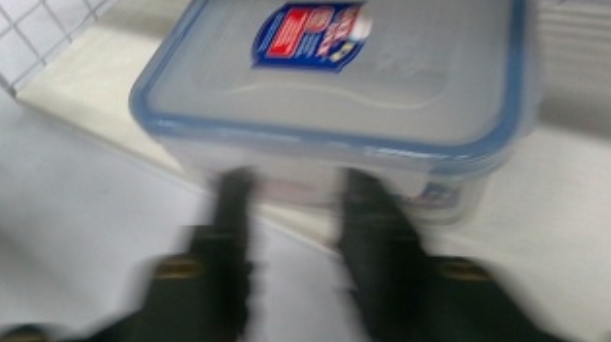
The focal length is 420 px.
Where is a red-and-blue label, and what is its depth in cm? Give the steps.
Position in the image: (314, 34)
Edge pixels: (257, 36), (366, 36)
Apparent size = 366 - 257 = 109 px
Actual size ≈ 3.8 cm
Distance = focal length · actual size / apparent size = 420 · 3.8 / 109 = 14.6 cm
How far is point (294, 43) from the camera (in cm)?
14.5
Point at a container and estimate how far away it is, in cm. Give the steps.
Position in the image: (327, 68)
Edge pixels: (131, 105), (537, 87)
Apparent size = √((537 - 131)² + (105 - 87)²) = 406 px
Actual size ≈ 12.3 cm
Distance = focal length · actual size / apparent size = 420 · 12.3 / 406 = 12.7 cm
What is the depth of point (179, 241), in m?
0.187
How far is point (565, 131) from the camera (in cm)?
15.8
